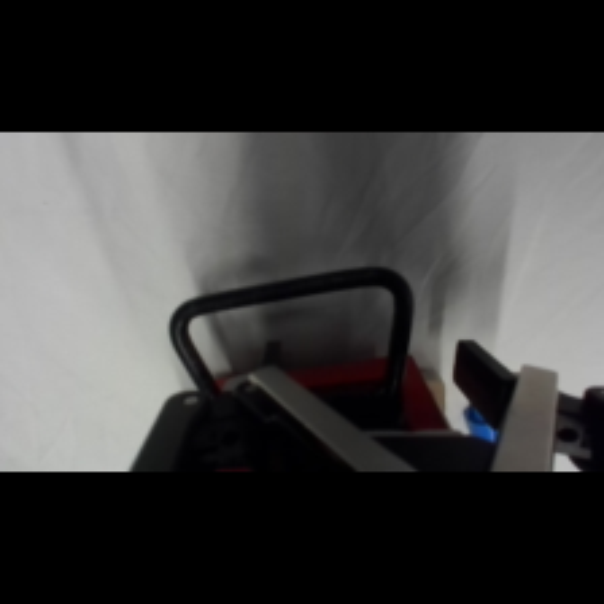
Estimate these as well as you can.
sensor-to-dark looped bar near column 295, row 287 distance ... 145 mm
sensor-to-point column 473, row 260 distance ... 168 mm
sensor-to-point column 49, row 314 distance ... 183 mm
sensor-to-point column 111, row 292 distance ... 178 mm
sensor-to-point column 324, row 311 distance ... 180 mm
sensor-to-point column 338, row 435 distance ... 80 mm
